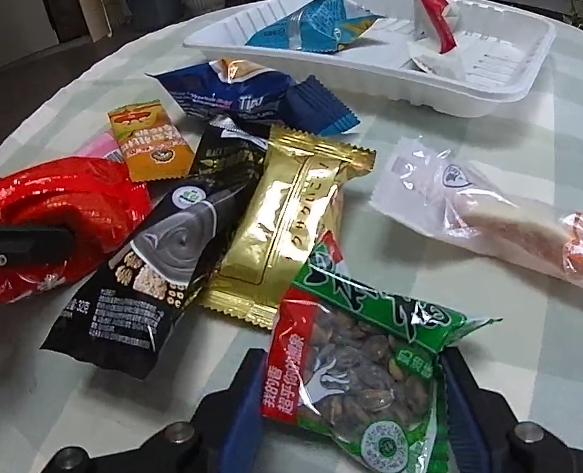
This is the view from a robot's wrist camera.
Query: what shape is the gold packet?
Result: Roughly rectangular, with crimped ends.
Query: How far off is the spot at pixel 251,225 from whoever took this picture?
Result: 15.2 cm.
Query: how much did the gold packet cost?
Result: Can't tell from the photo.
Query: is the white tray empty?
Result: No, there are a couple of wrapped items in it.
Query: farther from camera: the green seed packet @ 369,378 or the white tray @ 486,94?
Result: The white tray.
